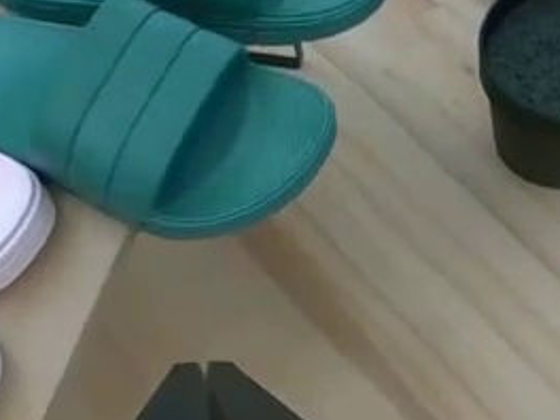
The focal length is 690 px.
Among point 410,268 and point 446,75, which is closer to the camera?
point 410,268

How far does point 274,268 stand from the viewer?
0.50 m

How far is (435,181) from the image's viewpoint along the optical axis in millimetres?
515

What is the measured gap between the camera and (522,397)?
1.432 ft

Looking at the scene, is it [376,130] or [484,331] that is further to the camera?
[376,130]

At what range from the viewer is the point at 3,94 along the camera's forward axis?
1.258 ft

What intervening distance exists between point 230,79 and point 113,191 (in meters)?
0.08

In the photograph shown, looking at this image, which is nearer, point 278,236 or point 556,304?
point 556,304

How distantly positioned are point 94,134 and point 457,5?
0.36m

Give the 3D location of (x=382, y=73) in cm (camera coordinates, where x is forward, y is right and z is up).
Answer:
(56.7, 7.5, 10.4)

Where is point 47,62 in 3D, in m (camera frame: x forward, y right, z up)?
(0.383, -0.132, 0.085)

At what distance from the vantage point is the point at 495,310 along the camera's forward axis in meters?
0.46

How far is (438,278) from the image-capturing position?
47.9 cm

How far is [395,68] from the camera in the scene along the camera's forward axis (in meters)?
0.57

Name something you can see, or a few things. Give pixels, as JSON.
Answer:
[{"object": "shelf", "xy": [102, 340]}]

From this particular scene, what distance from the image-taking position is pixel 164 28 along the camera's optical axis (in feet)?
1.13

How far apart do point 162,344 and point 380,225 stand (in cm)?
17.5

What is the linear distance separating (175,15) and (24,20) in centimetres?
9.7
